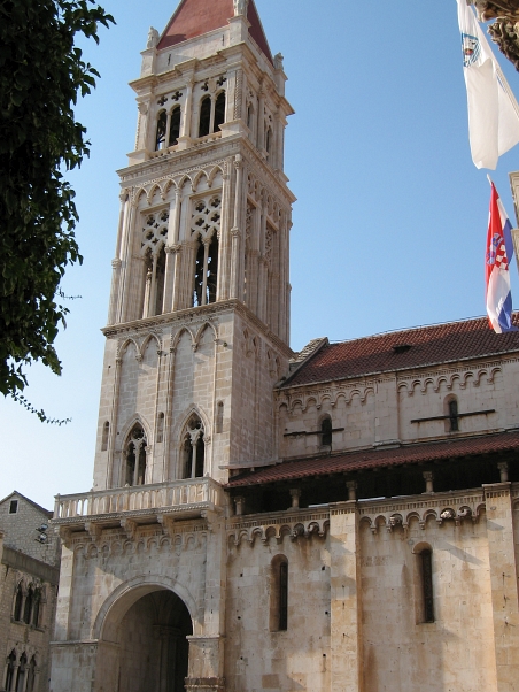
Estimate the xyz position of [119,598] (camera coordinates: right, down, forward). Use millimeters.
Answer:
(-4474, 8082, 27405)

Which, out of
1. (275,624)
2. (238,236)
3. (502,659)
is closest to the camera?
(502,659)

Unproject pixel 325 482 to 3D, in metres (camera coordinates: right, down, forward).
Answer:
(2.08, 4.29, 27.19)

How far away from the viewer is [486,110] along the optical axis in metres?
14.5

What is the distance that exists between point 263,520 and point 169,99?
19.4m

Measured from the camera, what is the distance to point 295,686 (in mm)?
24336

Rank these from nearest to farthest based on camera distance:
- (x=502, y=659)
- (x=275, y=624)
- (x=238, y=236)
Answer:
(x=502, y=659) → (x=275, y=624) → (x=238, y=236)

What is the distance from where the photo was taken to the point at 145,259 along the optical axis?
3437 cm

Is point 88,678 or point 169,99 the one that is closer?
point 88,678

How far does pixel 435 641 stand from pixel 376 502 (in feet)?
13.7

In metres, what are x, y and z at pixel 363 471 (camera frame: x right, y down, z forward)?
(3.12, 3.78, 25.99)

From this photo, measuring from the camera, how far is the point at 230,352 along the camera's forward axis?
1191 inches

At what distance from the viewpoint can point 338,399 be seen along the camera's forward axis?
31.1m

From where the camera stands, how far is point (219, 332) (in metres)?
30.8

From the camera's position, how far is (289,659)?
2474 cm

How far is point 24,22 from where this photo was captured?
10.6m

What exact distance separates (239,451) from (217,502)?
106 inches

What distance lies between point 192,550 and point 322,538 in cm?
427

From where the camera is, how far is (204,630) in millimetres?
25697

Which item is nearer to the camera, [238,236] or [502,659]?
[502,659]

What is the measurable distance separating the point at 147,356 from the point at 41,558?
63.0 ft

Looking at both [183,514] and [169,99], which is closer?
[183,514]

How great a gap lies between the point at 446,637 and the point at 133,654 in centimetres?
1097
